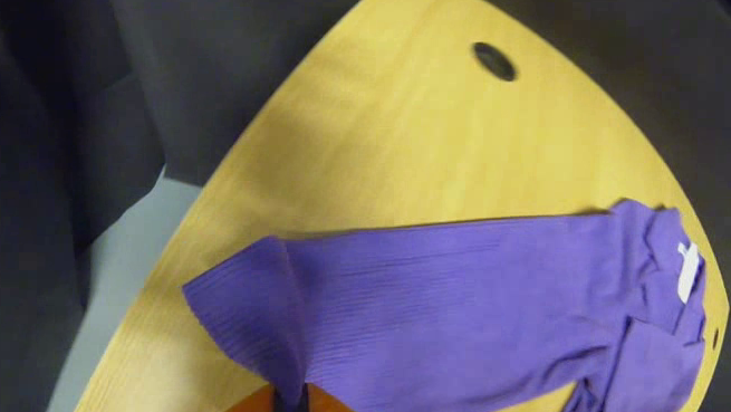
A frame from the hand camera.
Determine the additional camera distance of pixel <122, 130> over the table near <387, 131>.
38.2 cm
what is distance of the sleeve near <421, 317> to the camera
19.6 cm
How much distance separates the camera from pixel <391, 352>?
18.2 cm
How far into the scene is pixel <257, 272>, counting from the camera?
16.7 cm
